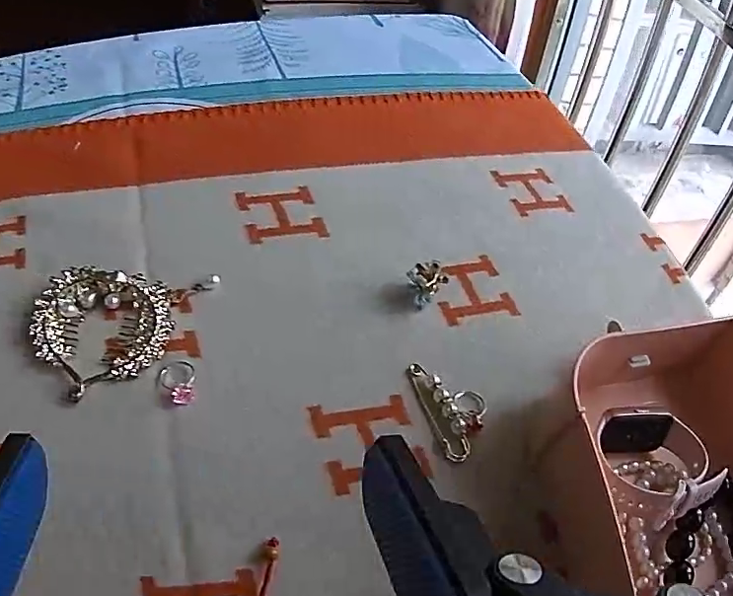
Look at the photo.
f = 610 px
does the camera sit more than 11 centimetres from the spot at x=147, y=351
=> Yes.
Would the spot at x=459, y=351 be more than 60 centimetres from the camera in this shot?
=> No.
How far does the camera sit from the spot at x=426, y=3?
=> 90.3 centimetres.
